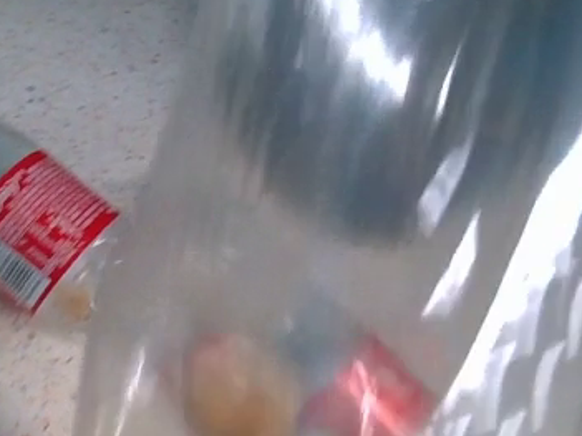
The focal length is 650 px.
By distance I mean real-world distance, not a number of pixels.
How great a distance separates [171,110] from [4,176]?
0.543ft

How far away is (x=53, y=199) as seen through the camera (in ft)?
0.886

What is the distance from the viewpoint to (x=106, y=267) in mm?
276

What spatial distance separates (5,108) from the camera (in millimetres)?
353

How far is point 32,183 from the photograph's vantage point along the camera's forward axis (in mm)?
268

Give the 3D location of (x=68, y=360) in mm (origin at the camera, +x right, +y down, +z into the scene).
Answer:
(-106, 68, 300)

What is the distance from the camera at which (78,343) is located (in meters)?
0.307

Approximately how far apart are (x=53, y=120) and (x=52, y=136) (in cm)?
1.2

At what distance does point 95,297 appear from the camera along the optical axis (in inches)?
10.80

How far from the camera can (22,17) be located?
39.3cm

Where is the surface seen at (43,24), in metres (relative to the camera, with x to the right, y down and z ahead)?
(-0.151, -0.118, 0.400)

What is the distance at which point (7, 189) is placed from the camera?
0.862 ft

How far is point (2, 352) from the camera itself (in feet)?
0.936

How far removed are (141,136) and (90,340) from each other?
142 mm

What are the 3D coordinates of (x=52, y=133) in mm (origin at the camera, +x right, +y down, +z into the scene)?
(-134, -47, 362)
